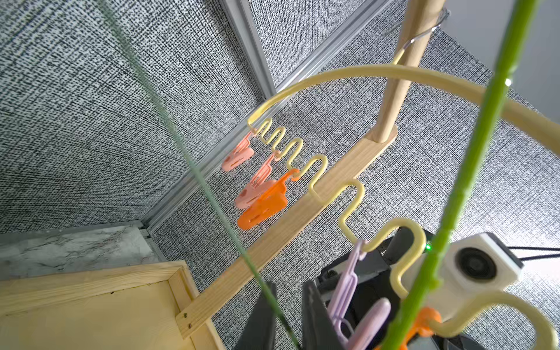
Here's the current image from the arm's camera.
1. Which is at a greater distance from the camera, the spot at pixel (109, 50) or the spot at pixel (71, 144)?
the spot at pixel (71, 144)
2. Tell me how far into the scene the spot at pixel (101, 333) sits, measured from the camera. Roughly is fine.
roughly 29 centimeters
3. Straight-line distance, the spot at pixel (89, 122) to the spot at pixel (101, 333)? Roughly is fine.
roughly 29 centimeters
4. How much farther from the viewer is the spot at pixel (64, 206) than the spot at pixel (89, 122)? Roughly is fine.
roughly 6 centimeters
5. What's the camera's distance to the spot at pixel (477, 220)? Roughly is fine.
roughly 47 centimeters
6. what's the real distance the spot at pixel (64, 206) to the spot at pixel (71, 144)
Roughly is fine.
roughly 13 centimeters
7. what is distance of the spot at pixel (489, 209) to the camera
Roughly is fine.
roughly 47 centimeters
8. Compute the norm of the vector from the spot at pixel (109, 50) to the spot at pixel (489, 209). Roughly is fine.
roughly 77 centimeters
